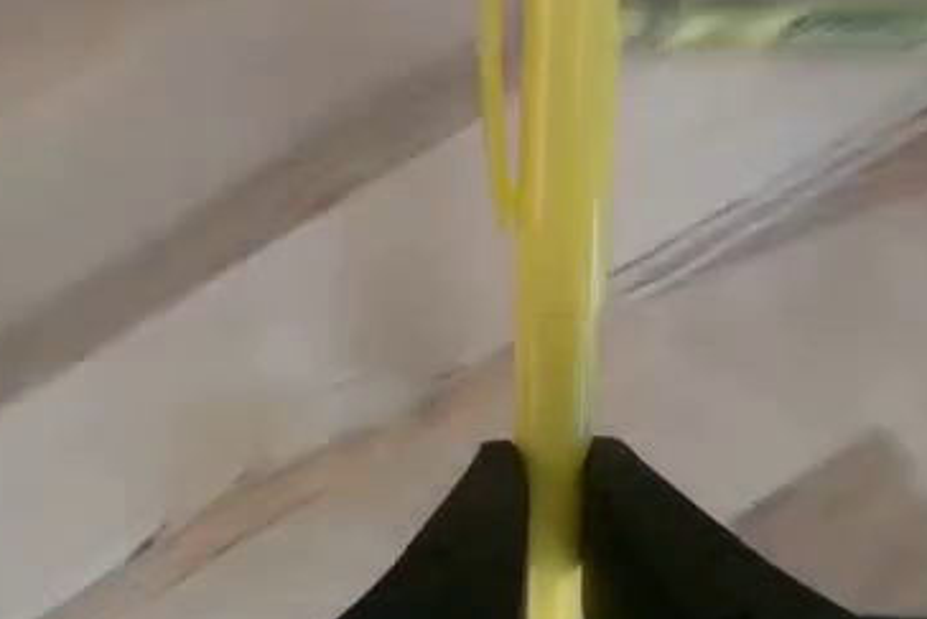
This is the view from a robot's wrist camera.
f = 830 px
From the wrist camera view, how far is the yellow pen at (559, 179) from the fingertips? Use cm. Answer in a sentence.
The yellow pen at (559, 179) lies roughly 3.8cm from the fingertips.
